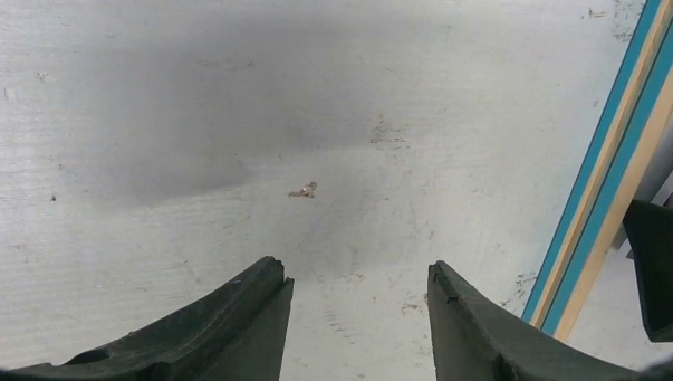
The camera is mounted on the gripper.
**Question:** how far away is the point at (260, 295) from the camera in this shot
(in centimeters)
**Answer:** 11.5 centimeters

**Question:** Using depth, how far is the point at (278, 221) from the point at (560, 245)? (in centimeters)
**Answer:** 15.6 centimeters

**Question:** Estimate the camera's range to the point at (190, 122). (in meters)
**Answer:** 0.163 meters

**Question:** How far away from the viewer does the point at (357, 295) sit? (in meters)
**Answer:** 0.223 meters

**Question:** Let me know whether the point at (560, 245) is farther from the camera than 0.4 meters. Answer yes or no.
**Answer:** No

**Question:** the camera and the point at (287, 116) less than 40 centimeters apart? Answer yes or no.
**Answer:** Yes

